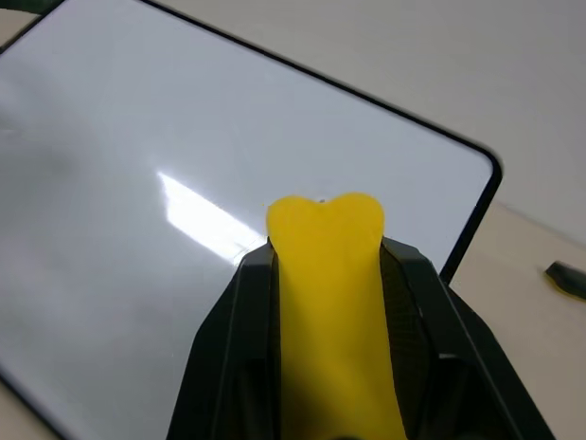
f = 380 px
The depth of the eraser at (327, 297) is 93 mm.
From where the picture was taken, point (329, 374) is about 86 mm away.
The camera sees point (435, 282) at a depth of 74 mm.
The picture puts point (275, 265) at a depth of 89 mm.
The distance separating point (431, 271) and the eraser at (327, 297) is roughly 26 mm.
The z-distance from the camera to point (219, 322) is 68 mm.
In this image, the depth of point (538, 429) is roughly 55 mm.
